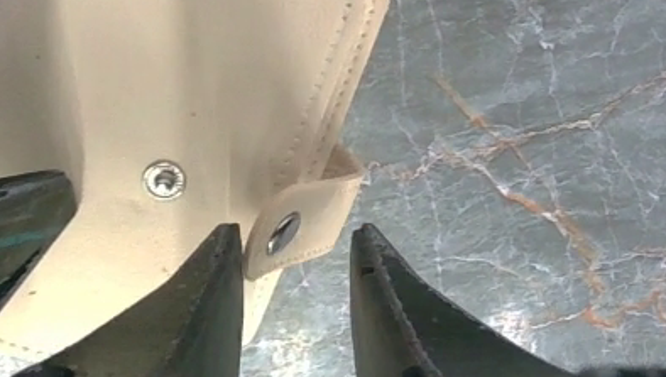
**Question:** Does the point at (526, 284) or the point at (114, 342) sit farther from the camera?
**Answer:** Checking the point at (526, 284) against the point at (114, 342), the farther from the camera turns out to be the point at (526, 284).

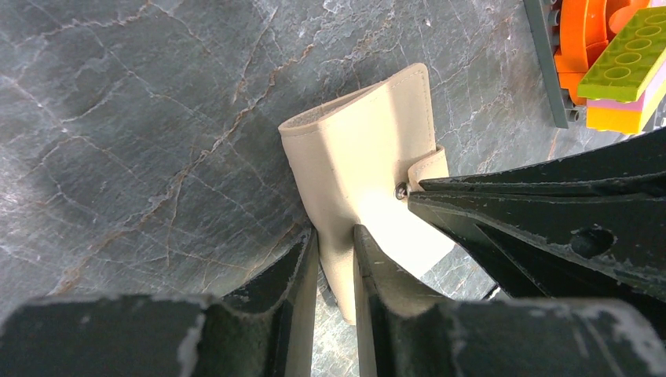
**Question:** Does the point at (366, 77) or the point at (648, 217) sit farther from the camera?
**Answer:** Checking the point at (366, 77) against the point at (648, 217), the farther from the camera turns out to be the point at (366, 77).

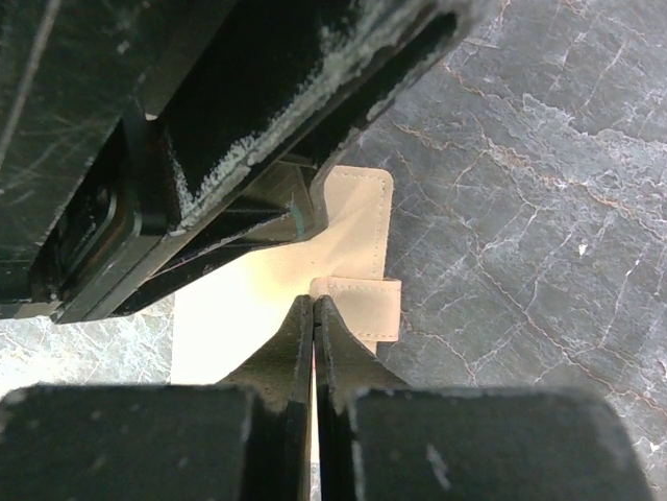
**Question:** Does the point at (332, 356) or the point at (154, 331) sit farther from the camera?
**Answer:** Checking the point at (332, 356) against the point at (154, 331), the farther from the camera turns out to be the point at (154, 331).

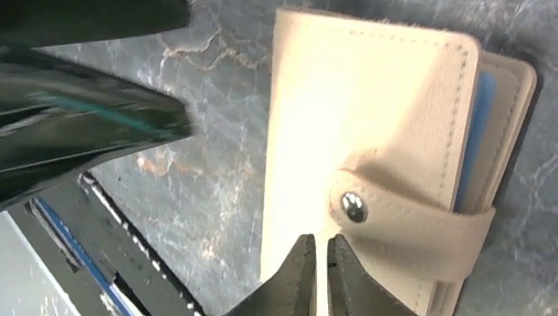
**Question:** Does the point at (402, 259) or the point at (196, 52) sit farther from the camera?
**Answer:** Checking the point at (402, 259) against the point at (196, 52), the farther from the camera turns out to be the point at (196, 52).

